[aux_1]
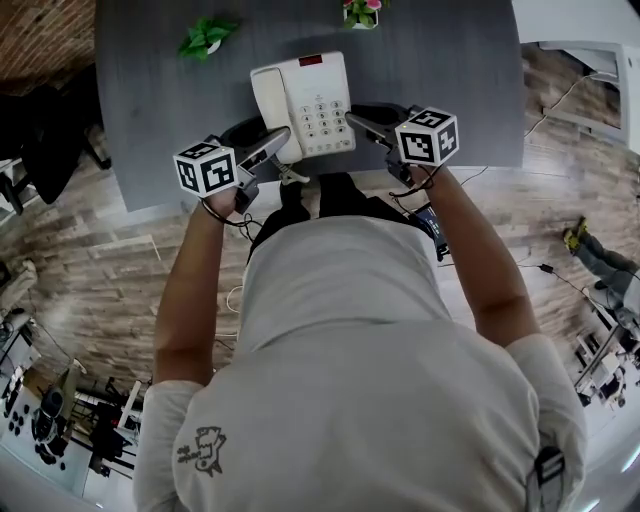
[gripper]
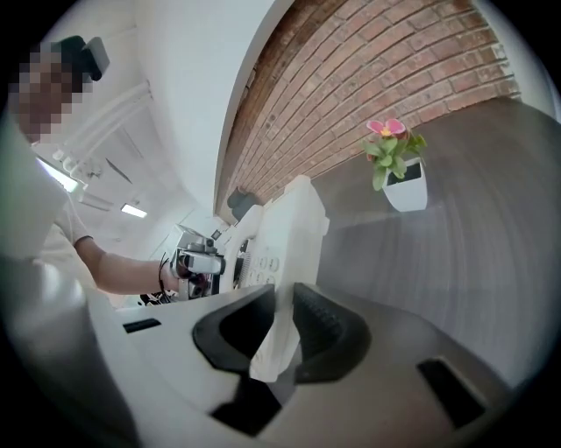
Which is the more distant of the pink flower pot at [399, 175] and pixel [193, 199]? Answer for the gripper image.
Pixel [193, 199] is further away.
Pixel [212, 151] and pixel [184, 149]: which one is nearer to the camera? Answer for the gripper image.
Should be pixel [212, 151].
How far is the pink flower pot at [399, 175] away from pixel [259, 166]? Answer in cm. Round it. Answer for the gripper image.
Estimated: 108 centimeters.
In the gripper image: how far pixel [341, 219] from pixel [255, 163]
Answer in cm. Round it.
97 centimeters or so.
